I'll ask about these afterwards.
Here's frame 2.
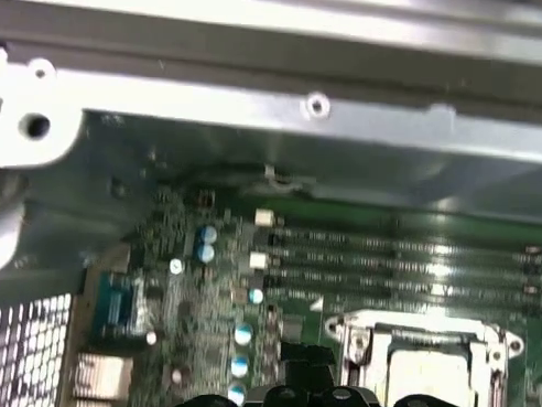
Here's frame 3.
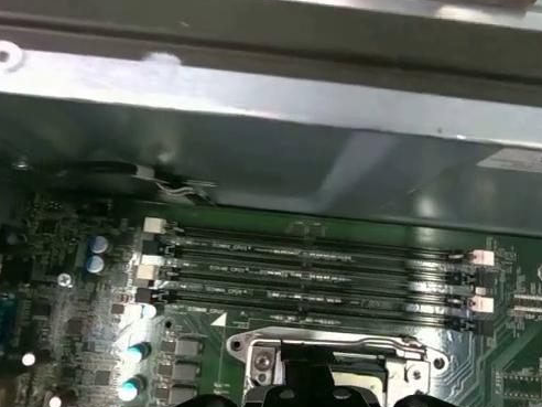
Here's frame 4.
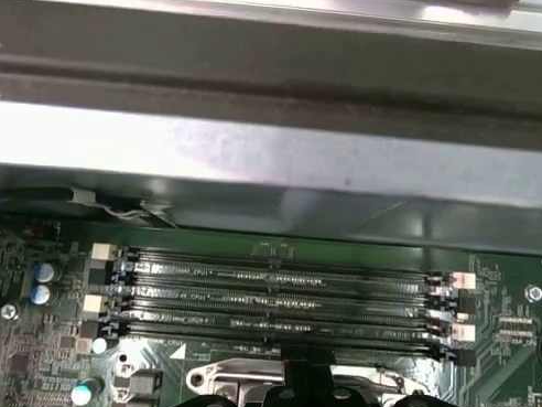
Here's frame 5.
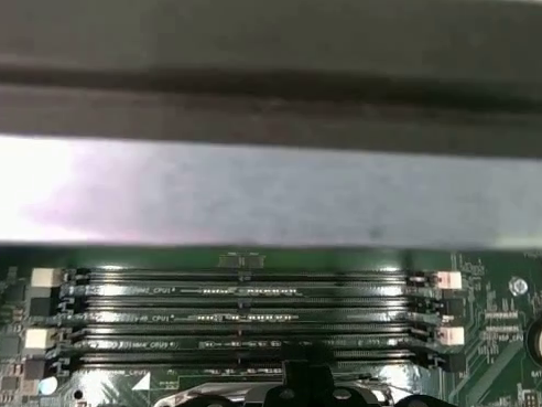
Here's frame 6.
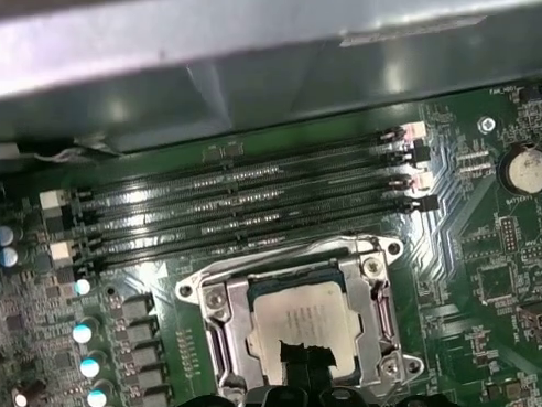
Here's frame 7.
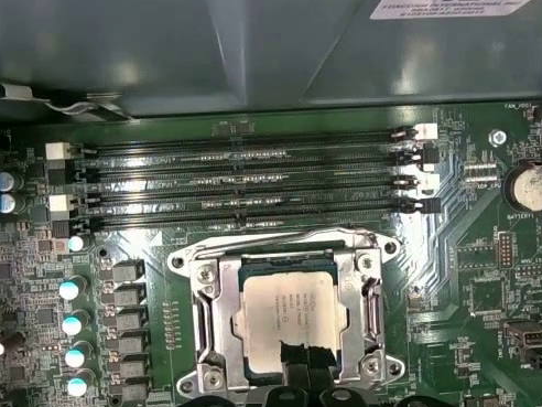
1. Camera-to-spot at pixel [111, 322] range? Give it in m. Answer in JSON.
{"estimate_m": 0.194}
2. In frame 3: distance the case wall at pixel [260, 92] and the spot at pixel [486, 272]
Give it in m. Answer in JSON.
{"estimate_m": 0.172}
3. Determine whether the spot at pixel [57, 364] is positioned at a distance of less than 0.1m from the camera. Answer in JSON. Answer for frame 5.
{"estimate": false}
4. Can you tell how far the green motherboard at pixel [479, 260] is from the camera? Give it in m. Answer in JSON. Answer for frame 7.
{"estimate_m": 0.201}
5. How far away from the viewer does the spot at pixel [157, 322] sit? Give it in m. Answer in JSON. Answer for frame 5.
{"estimate_m": 0.170}
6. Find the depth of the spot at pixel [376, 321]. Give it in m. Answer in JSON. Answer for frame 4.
{"estimate_m": 0.190}
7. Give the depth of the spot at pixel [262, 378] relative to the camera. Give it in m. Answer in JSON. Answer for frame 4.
{"estimate_m": 0.184}
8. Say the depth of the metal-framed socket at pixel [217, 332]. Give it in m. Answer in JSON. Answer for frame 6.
{"estimate_m": 0.192}
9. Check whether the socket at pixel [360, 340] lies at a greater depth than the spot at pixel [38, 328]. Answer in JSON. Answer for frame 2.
{"estimate": true}
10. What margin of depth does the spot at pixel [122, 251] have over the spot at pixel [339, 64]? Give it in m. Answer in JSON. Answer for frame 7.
{"estimate_m": 0.068}
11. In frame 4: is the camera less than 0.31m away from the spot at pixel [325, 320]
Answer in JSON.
{"estimate": true}
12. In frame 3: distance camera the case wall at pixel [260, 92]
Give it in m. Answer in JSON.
{"estimate_m": 0.064}
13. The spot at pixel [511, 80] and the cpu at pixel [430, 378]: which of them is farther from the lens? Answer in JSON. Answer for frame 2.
{"estimate": "cpu at pixel [430, 378]"}
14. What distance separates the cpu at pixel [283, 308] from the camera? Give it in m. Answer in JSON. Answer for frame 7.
{"estimate_m": 0.189}
